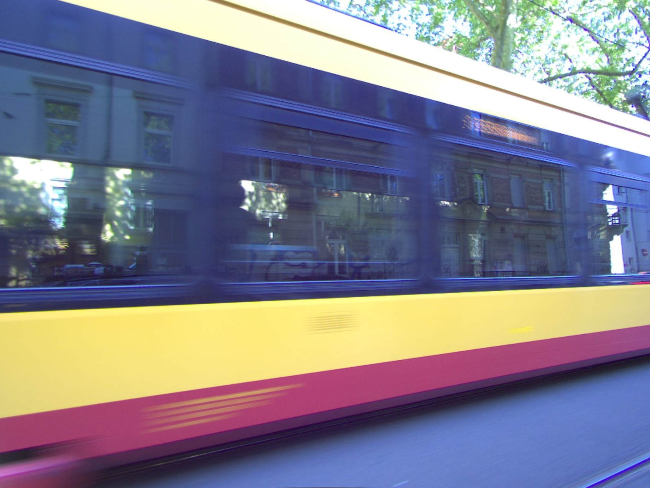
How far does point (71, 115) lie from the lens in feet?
12.7

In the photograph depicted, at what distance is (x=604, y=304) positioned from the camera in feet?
15.3

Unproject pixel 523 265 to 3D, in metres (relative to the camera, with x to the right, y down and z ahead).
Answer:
(2.29, 0.24, 4.59)

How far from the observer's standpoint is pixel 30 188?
2.09 metres

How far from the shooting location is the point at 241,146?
469 centimetres

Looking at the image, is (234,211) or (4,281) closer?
(4,281)

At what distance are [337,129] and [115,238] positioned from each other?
1.64 m

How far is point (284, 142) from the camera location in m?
2.80

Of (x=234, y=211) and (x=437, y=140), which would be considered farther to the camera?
(x=234, y=211)

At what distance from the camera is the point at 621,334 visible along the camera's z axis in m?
4.84

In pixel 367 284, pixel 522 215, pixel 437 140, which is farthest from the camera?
pixel 522 215

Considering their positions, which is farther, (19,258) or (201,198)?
(201,198)

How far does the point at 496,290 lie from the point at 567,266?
167 cm

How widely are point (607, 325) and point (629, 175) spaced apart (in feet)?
6.14

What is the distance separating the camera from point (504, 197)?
765 cm

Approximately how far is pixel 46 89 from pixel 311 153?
1.53 meters

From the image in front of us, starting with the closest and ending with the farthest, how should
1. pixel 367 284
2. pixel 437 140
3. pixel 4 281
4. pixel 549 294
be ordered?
pixel 4 281, pixel 367 284, pixel 437 140, pixel 549 294

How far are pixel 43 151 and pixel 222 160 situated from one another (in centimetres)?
283

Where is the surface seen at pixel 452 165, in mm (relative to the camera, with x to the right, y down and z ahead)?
(1138, -676, 3574)

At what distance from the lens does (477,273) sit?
11.9ft

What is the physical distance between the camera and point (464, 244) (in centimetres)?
349

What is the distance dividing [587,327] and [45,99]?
17.3ft

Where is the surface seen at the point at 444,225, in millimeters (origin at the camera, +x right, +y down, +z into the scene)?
(1079, -165, 3598)
